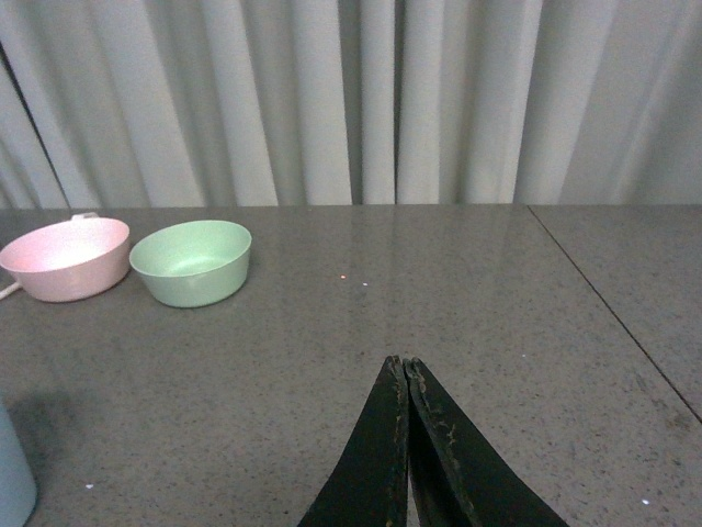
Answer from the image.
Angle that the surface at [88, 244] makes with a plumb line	32 degrees
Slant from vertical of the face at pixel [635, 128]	4 degrees
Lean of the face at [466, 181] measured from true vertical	1 degree
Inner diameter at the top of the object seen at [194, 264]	0.115 m
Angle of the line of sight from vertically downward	59 degrees
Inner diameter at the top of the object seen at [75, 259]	0.111 m
